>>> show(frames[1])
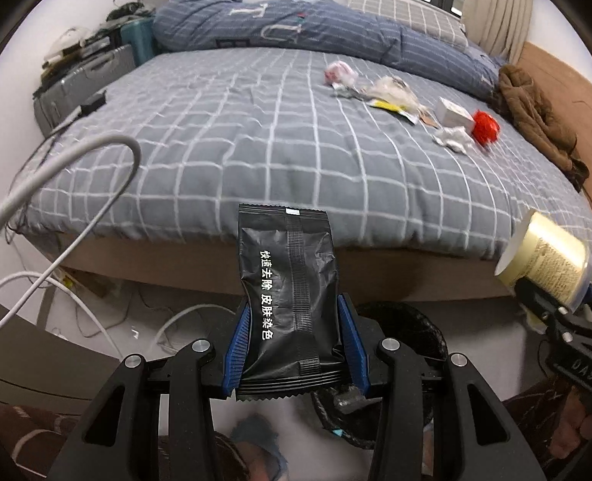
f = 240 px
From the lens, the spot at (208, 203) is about 22 cm away.
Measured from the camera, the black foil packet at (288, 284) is 12 cm away.
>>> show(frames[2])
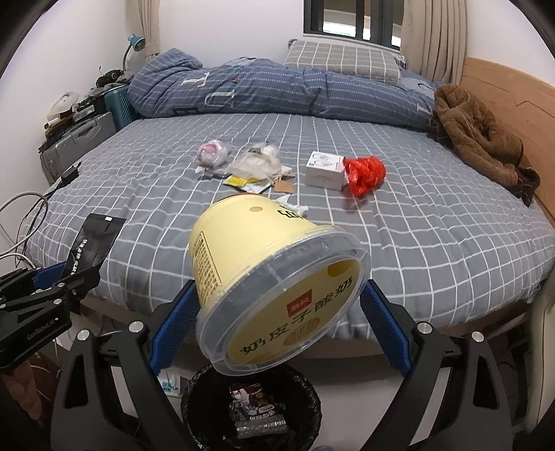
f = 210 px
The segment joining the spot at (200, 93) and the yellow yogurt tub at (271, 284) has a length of 104 cm.
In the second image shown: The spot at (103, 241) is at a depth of 15 cm.
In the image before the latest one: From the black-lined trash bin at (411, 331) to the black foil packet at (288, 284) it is 42 cm.
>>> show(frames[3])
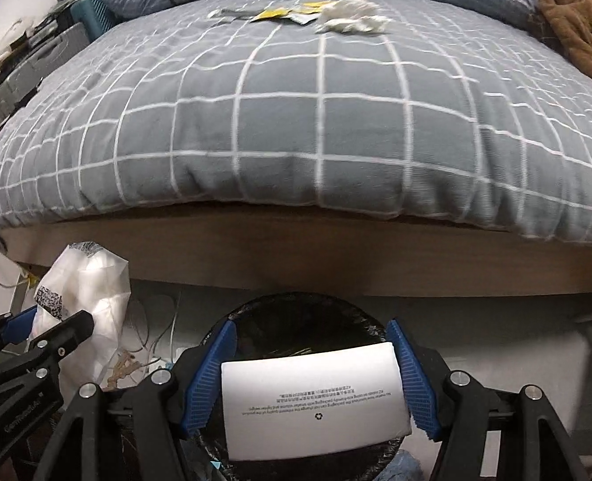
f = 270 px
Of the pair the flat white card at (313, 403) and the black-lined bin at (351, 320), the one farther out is the black-lined bin.
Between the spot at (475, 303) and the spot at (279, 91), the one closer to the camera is the spot at (279, 91).
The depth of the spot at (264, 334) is 41 cm.
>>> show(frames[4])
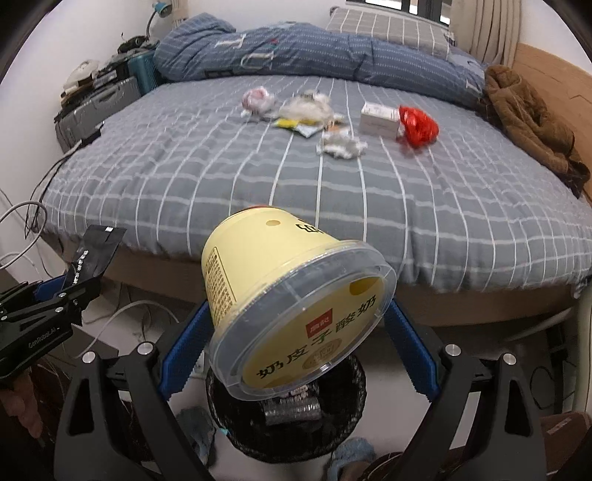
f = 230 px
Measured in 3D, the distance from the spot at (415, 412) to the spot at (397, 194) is 64 cm.
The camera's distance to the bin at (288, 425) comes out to 40 cm.
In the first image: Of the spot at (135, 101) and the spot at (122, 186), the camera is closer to the spot at (122, 186).
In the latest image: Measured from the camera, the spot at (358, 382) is 34 cm away.
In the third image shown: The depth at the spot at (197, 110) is 15 cm.
